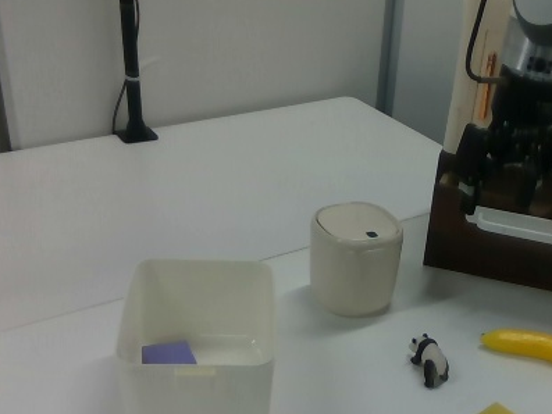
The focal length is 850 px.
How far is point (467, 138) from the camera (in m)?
0.932
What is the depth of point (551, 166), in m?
1.011
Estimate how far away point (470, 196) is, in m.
0.966
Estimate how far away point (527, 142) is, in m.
0.964
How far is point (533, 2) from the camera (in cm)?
74.8
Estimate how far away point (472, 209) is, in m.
0.973
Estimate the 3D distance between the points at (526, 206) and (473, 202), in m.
0.094
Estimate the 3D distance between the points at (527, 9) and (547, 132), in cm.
23.8
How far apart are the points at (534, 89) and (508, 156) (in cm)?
8.2
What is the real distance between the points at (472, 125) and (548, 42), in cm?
17.6
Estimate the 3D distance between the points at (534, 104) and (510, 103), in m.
0.025
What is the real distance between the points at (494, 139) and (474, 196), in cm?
6.8
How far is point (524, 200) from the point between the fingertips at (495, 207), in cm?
4.4
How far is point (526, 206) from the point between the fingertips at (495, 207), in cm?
4.4
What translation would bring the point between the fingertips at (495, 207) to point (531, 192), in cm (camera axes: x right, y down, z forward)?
4.5, -1.9, 0.8
